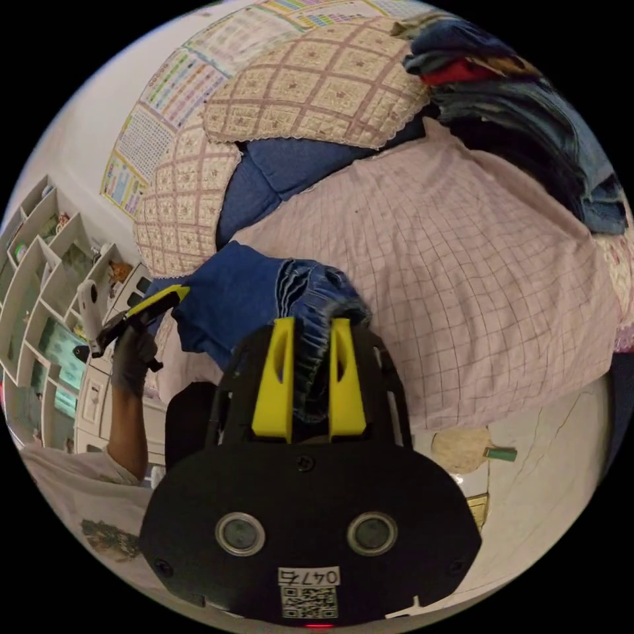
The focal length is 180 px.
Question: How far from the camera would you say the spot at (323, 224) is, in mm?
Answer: ~382 millimetres

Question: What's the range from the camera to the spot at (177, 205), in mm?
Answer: ~648 millimetres

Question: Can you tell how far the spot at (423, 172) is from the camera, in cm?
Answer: ~29.2 centimetres

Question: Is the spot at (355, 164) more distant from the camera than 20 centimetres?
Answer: yes

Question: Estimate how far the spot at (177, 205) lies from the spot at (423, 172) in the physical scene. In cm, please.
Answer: ~102.7 centimetres

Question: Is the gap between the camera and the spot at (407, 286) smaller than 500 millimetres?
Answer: yes

